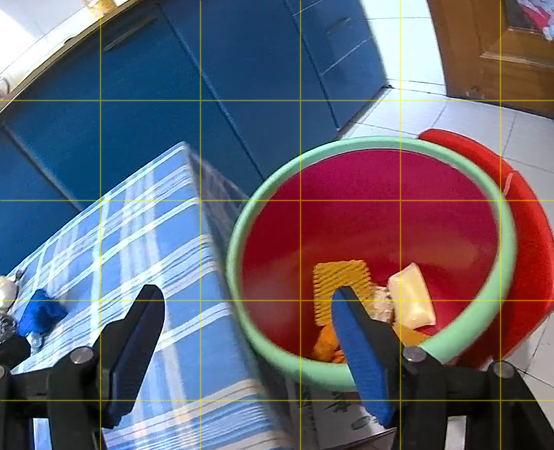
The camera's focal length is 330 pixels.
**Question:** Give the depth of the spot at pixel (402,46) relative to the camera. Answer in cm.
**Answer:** 109.7 cm, roughly.

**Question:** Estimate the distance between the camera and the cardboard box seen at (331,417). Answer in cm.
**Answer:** Its depth is about 36.8 cm.

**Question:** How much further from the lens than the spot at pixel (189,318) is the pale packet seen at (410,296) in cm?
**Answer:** 17.0 cm behind.

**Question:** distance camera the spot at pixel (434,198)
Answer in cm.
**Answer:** Roughly 31.0 cm.

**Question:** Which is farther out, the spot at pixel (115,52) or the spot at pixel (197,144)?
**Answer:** the spot at pixel (197,144)

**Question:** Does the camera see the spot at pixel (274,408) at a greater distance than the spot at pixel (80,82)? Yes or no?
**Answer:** no

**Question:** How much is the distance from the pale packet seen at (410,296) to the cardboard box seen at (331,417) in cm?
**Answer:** Close to 19.3 cm.

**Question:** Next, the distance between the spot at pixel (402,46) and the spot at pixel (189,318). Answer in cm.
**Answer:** approx 130.4 cm

